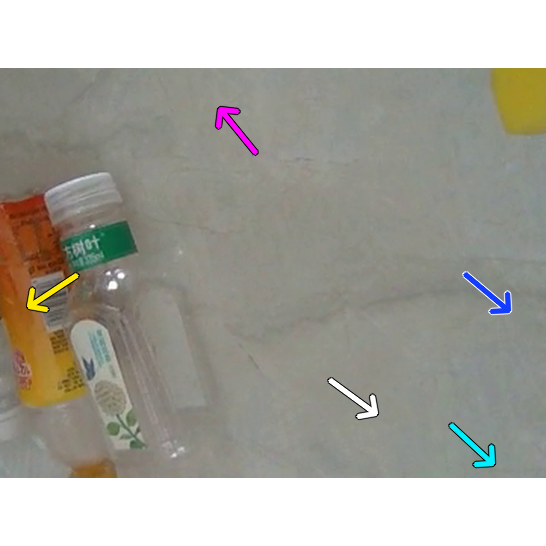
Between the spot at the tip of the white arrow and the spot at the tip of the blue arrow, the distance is 8.4 centimeters.
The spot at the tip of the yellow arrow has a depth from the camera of 33.1 centimeters.
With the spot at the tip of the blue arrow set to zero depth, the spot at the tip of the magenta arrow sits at 4.2 centimeters.
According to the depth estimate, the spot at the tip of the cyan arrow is 28.1 centimeters from the camera.
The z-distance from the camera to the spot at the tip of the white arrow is 30.5 centimeters.
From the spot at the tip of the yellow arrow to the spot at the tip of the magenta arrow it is 15.4 centimeters.
